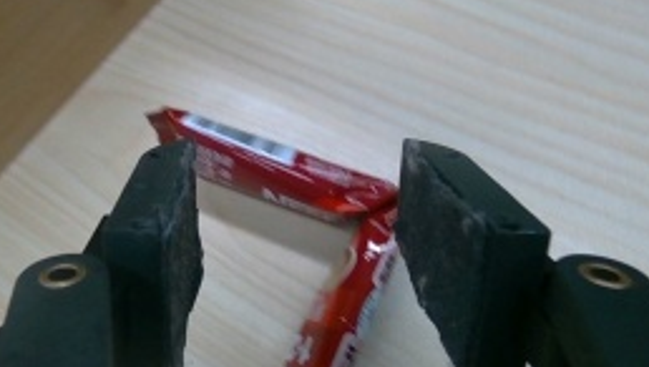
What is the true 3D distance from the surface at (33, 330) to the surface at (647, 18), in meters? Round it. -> 0.23 m
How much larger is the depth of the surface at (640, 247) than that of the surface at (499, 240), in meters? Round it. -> 0.10 m
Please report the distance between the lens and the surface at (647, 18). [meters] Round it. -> 0.21 m
